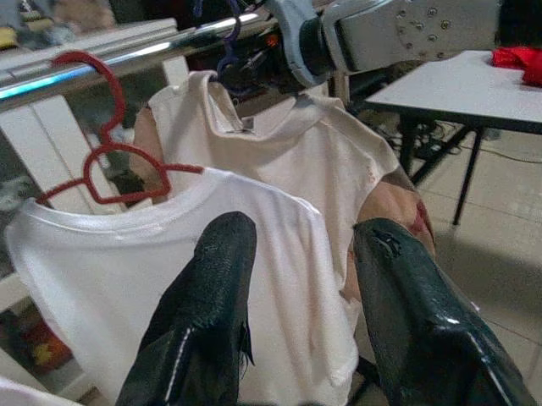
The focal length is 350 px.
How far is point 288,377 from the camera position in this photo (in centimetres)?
49.1

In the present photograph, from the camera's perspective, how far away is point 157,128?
1.457 ft

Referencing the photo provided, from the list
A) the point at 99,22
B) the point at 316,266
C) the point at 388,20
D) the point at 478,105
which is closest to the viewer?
the point at 388,20

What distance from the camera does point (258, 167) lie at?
15.68 inches

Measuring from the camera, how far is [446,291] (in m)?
0.065

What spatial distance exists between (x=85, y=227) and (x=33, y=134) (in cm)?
45.8

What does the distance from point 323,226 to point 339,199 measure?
0.066 metres

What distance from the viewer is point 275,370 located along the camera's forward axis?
48.3cm

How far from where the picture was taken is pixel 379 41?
262mm

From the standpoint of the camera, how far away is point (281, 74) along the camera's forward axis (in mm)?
320

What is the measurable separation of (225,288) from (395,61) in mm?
258

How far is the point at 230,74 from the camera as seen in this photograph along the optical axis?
35.2 cm

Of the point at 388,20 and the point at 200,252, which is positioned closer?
the point at 200,252

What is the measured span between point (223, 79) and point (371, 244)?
1.054 feet

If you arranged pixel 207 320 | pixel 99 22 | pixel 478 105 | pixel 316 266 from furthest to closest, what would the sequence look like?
pixel 99 22 → pixel 478 105 → pixel 316 266 → pixel 207 320

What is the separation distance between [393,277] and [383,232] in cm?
1.5

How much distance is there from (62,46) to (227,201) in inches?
23.45

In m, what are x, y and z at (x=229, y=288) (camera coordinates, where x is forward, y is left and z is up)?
(0.068, 0.009, -0.017)

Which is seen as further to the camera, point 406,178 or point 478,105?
point 478,105

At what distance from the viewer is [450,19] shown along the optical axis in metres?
0.225

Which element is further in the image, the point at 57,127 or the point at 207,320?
the point at 57,127

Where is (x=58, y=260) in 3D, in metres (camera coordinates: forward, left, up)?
(0.365, 0.228, -0.061)

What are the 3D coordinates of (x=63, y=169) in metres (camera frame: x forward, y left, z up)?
(0.717, 0.437, 0.070)
